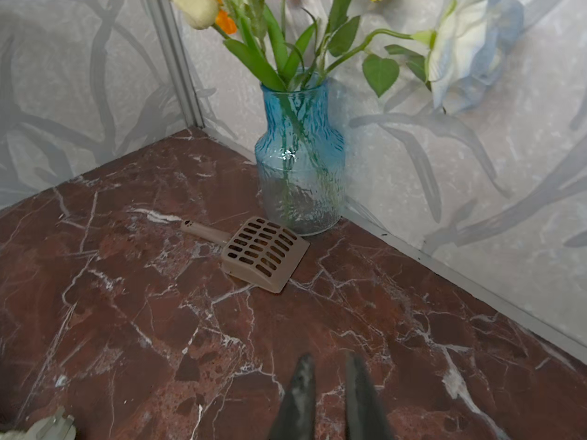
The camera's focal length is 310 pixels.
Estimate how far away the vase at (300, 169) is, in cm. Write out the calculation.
Real size ≈ 18.8 cm
Edges: (296, 91), (304, 235)
Size in the image = sqrt((304 - 296)^2 + (235 - 91)^2) = 144 px
Distance = focal length * real size / size in the image = 310 * 18.8 / 144 = 40.5 cm
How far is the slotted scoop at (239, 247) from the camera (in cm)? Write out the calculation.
Real size ≈ 8.1 cm
Edges: (228, 274), (253, 217)
Size in the image = sqrt((253 - 228)^2 + (274 - 217)^2) = 62 px
Distance = focal length * real size / size in the image = 310 * 8.1 / 62 = 40.5 cm
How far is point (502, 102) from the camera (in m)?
0.301
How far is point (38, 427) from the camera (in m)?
0.265
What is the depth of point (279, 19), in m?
0.434
